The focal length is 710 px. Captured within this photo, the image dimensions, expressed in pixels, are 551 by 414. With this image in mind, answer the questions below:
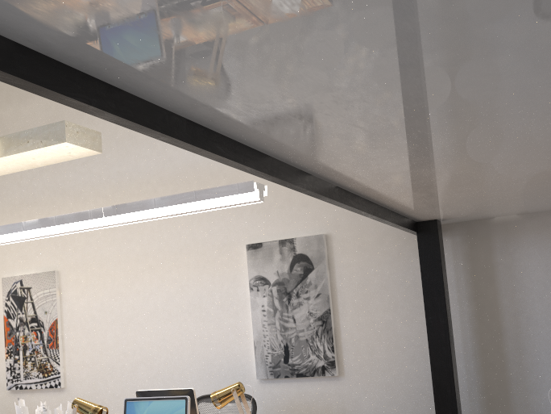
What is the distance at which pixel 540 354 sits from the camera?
5.31 meters

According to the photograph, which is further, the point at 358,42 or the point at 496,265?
the point at 496,265

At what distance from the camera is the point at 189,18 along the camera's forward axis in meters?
1.61

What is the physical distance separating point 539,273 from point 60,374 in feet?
15.0

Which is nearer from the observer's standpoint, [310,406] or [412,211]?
[412,211]

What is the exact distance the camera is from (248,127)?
251 cm

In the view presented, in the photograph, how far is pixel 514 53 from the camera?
2.04 metres

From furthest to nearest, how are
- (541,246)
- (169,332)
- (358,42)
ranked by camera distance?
(169,332) > (541,246) > (358,42)

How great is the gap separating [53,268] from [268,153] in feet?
16.2

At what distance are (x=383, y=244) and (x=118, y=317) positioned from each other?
2.69m

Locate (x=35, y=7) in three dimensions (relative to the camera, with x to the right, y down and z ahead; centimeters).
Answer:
(-50, -41, 148)

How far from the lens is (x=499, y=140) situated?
9.97 feet

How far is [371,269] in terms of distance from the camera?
19.3 feet

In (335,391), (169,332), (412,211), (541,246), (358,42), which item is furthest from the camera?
(169,332)

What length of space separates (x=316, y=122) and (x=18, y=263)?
574 cm

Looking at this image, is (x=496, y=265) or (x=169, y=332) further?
(x=169, y=332)

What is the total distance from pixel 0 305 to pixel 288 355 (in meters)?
3.38

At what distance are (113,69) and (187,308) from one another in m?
4.87

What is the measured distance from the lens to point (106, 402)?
6.77 meters

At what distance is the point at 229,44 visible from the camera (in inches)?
69.9

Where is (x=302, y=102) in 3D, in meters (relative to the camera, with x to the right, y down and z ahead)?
(0.08, -0.33, 2.29)

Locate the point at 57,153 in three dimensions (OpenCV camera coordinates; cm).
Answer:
(-175, -43, 568)

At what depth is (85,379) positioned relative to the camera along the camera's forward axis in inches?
272
